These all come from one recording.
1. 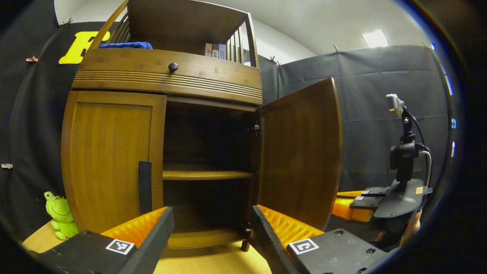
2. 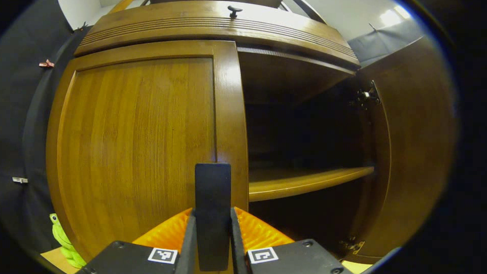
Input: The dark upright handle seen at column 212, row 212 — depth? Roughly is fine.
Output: about 12 cm
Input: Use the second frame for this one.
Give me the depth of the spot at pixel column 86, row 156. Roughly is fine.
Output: about 13 cm
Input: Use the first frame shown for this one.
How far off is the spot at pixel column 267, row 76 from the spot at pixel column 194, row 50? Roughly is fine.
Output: about 81 cm
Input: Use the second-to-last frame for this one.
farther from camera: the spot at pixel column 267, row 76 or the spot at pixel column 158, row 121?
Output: the spot at pixel column 267, row 76
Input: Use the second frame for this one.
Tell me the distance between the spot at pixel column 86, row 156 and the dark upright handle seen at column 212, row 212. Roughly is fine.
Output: about 18 cm
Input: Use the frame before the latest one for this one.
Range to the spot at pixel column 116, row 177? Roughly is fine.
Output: about 31 cm
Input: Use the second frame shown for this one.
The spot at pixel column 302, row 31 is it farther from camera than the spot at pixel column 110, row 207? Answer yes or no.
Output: yes
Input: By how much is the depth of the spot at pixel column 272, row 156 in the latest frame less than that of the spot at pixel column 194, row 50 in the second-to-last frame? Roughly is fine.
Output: 28 cm
